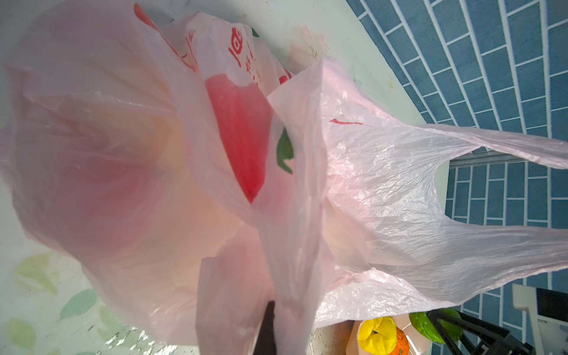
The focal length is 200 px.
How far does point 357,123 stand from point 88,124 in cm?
21.7

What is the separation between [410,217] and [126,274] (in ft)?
0.906

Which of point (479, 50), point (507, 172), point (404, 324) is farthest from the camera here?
point (507, 172)

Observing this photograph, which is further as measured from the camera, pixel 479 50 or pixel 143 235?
pixel 479 50

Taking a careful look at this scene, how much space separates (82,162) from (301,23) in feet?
1.072

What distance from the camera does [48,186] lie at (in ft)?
0.482

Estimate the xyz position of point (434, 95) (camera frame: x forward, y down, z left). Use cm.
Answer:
(53.4, -24.6, -42.5)

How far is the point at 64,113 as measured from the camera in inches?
5.89

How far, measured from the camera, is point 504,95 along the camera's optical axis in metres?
0.483

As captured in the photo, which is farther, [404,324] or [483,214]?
[483,214]

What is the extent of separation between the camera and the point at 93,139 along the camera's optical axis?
0.159 meters

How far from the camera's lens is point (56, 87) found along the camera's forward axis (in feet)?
0.483

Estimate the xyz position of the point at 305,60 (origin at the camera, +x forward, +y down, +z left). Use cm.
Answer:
(30.8, -19.3, -4.5)

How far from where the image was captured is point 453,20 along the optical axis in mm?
376

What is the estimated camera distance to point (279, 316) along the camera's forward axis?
2.95 inches

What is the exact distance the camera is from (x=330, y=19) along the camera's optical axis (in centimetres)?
34.5

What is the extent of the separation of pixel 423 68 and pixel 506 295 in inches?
25.37

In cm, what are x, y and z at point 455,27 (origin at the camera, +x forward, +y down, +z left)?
(38.4, -30.0, -34.4)

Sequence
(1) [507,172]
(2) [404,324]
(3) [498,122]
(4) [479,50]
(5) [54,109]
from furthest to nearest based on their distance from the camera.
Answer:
(1) [507,172]
(3) [498,122]
(4) [479,50]
(2) [404,324]
(5) [54,109]

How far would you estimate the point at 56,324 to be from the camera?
0.507 ft

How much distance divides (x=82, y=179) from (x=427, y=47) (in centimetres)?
62.0

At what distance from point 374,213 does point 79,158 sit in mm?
274

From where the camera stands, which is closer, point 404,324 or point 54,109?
point 54,109
